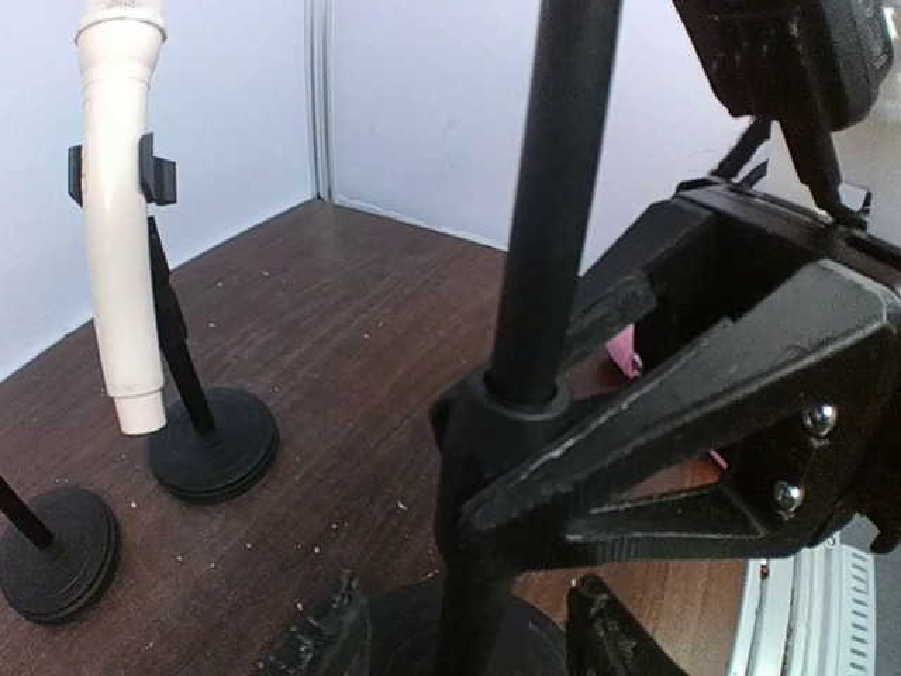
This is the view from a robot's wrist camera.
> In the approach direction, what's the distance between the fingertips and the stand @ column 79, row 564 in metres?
0.080
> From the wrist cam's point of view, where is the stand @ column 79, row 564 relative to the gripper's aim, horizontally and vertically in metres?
left by 0.257, then down by 0.134
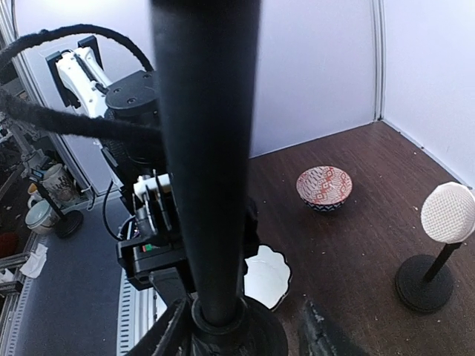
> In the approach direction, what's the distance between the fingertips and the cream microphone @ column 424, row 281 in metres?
0.157
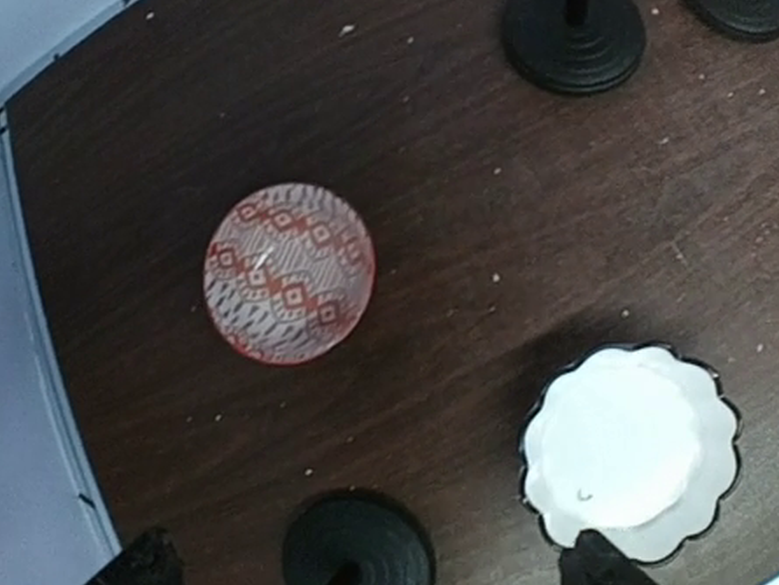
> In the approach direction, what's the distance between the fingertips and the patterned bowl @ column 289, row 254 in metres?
0.322
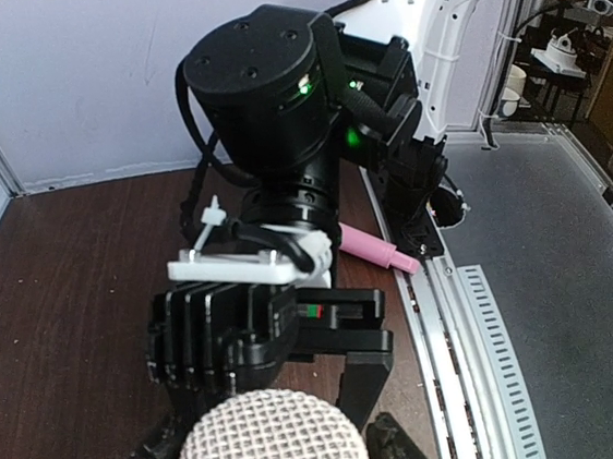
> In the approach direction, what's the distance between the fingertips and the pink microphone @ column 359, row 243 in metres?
0.364
